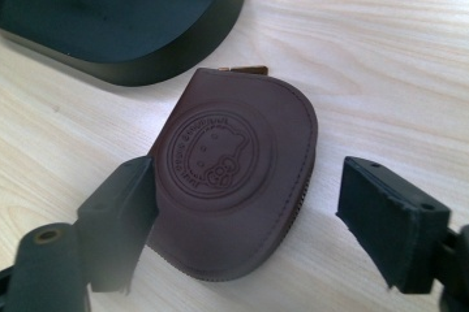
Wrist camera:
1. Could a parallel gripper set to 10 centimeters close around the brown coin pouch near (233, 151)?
Yes
